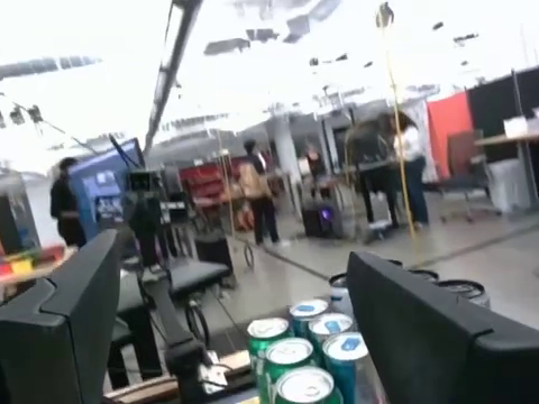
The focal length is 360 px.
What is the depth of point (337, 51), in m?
4.471
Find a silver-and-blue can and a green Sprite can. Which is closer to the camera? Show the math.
Silver-and-blue can: at (350, 365), depth ≈ 35.1 cm
Green Sprite can: at (290, 352), depth ≈ 40.2 cm
Depths: 35.1 < 40.2
Answer: silver-and-blue can
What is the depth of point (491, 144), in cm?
430.7
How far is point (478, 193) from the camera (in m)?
4.532
